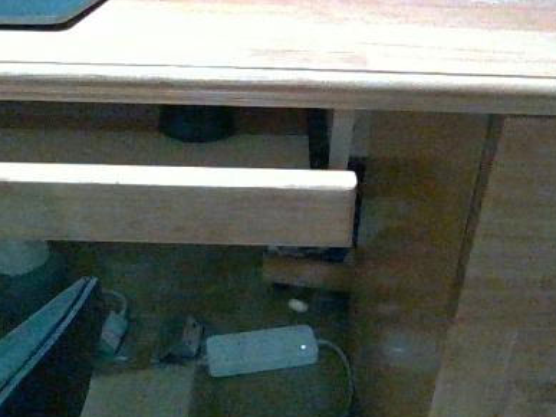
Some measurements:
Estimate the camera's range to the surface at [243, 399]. The range from the camera to the surface at [243, 399] is 103.1 cm.
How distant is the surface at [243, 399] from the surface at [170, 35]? A straight line from the surface at [170, 35] to the surface at [243, 399] would be 77.3 cm long.
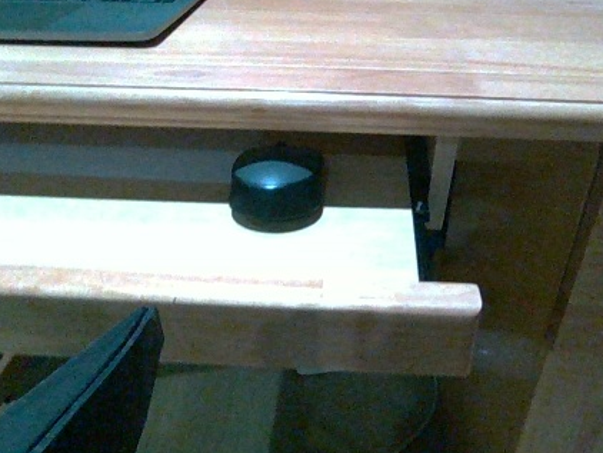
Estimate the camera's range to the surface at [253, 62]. The range from the camera to the surface at [253, 62] is 37.6 cm.
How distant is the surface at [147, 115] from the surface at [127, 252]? A straight line from the surface at [127, 252] to the surface at [147, 115] would be 8.3 cm long.
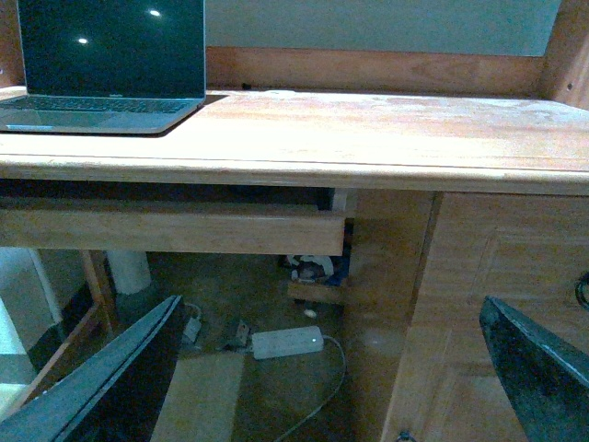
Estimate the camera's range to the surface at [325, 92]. The range from the camera to the surface at [325, 92] is 72.5 cm.
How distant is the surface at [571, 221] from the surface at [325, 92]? A straight line from the surface at [325, 92] to the surface at [571, 221] would be 48.8 cm long.
